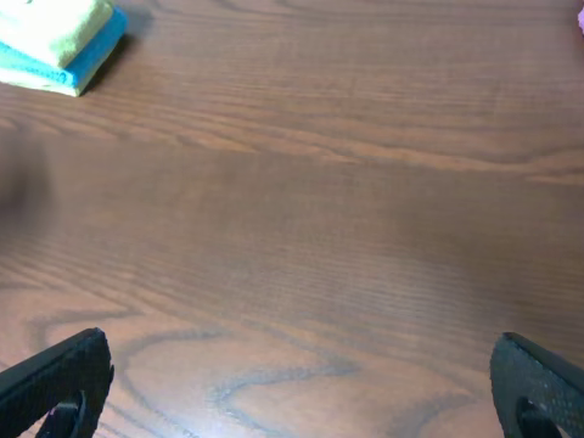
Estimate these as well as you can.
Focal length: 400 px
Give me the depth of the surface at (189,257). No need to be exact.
Around 37 cm

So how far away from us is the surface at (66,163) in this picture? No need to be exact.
Around 46 cm

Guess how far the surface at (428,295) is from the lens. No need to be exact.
Around 31 cm

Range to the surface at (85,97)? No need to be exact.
Around 51 cm

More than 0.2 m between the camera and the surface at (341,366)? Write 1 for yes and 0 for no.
1

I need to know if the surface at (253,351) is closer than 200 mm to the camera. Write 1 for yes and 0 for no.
0

